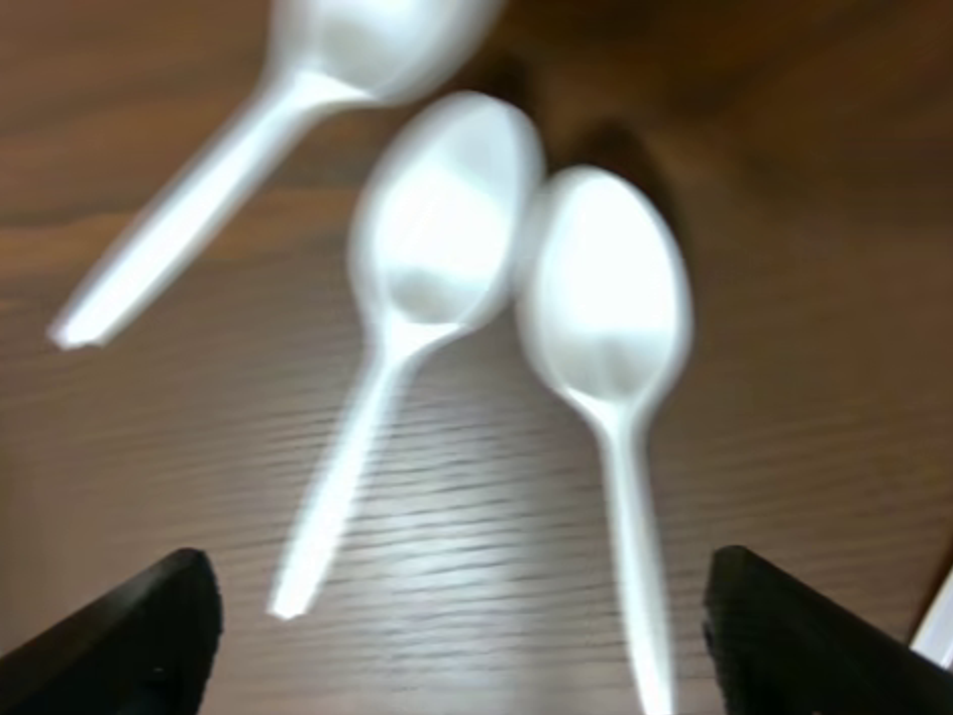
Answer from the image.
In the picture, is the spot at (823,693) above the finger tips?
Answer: No.
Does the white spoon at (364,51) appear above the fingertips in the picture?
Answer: Yes.
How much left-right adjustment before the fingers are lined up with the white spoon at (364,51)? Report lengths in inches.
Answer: About 0.8 in left.
